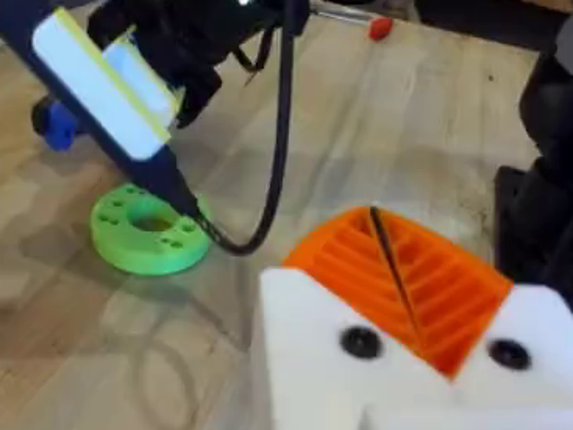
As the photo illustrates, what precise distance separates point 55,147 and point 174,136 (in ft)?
0.397

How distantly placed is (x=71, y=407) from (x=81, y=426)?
0.044 feet

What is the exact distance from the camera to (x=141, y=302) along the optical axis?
0.365 metres

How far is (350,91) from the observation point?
26.43 inches

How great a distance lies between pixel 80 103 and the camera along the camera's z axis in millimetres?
262

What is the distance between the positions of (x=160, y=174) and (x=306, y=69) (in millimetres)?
451

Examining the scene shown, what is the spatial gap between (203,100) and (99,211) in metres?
0.111

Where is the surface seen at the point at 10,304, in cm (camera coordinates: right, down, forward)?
(-17.3, 5.6, 34.3)

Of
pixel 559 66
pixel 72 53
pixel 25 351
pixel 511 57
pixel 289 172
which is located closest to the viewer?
pixel 72 53

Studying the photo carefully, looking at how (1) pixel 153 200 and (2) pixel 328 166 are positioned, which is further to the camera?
(2) pixel 328 166

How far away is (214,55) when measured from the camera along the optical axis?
364 millimetres

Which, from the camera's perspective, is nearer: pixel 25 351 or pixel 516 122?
pixel 25 351

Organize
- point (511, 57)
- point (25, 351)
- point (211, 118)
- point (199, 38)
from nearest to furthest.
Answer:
point (25, 351), point (199, 38), point (211, 118), point (511, 57)

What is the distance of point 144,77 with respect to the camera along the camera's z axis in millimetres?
344

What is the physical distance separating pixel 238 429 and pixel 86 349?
0.101 m

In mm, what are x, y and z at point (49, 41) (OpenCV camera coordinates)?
(-108, -79, 248)

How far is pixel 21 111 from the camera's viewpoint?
0.519 metres

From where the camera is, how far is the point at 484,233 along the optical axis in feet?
1.620

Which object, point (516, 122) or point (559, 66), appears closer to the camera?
point (559, 66)

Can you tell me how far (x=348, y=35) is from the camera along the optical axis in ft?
2.675

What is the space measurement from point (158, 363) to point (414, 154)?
353 mm

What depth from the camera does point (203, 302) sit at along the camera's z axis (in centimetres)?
37.5

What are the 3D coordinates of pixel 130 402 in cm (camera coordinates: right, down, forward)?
(-8.6, 10.3, 30.8)
